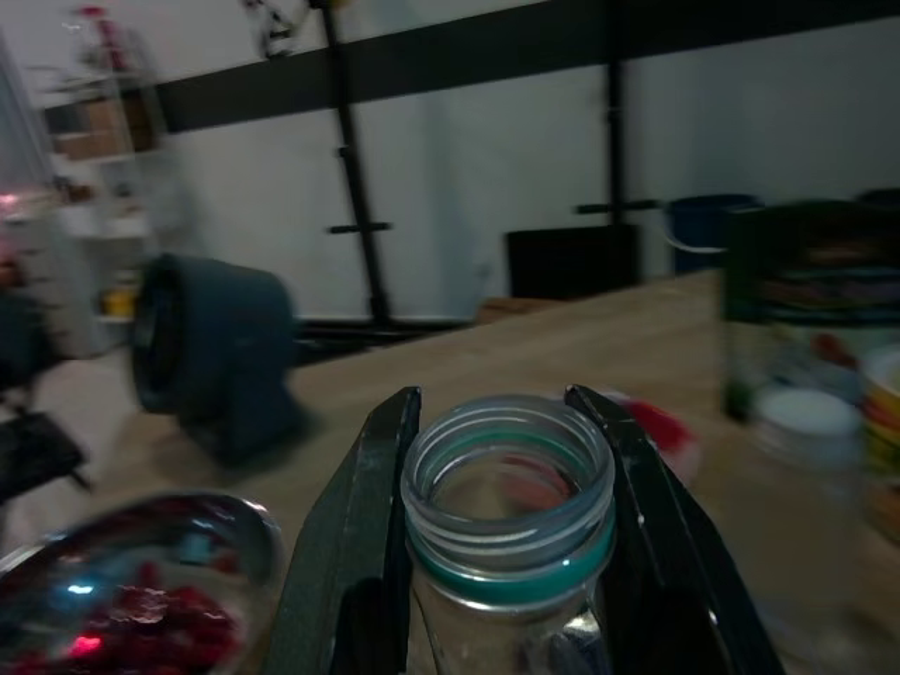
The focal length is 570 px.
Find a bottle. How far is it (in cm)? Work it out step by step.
Position in the image: (516, 612)
Edge pixels: (408, 535), (613, 535)
Size in pixels = 613 - 408 = 205 px
Physical size: about 2.6 cm
Depth = focal length * physical size / size in pixels = 570 * 2.6 / 205 = 7.2 cm
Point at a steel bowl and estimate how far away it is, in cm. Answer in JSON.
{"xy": [211, 542], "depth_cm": 33.1}
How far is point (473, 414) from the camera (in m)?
0.09
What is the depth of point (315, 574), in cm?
6.3
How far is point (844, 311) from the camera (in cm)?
41.8
